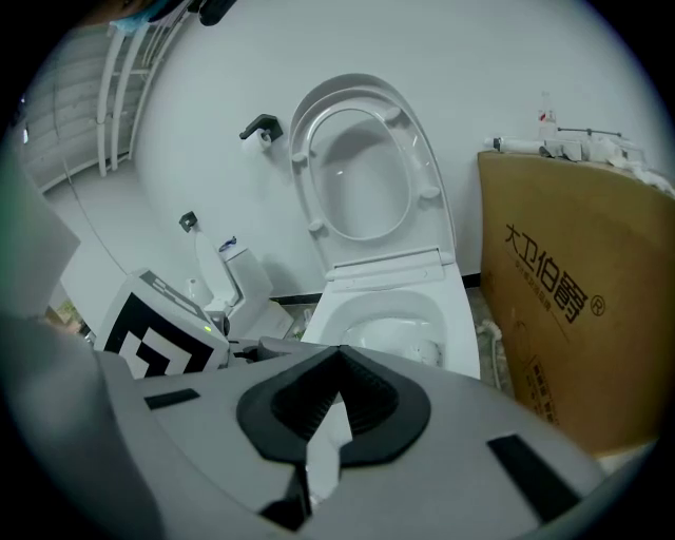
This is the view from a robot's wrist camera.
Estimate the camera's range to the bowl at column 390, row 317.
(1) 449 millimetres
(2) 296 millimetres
(1) 449 millimetres
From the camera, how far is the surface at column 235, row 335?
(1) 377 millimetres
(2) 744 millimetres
(2) 744 millimetres
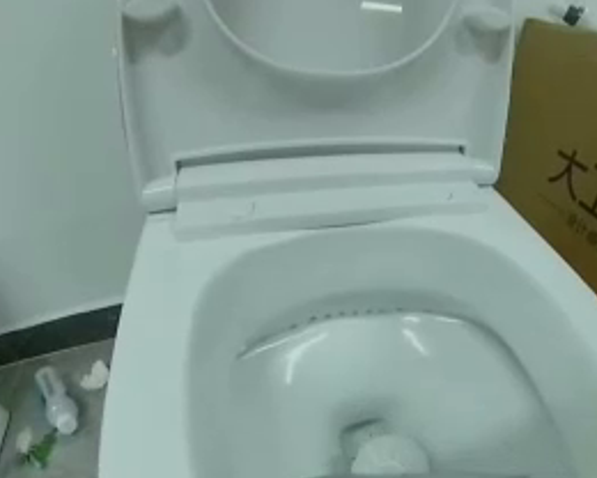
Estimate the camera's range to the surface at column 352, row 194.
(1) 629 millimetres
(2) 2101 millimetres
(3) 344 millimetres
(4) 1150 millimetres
(3) 344 millimetres
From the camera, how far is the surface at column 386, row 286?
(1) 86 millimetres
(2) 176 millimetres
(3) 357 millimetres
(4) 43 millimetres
(3) 357 millimetres
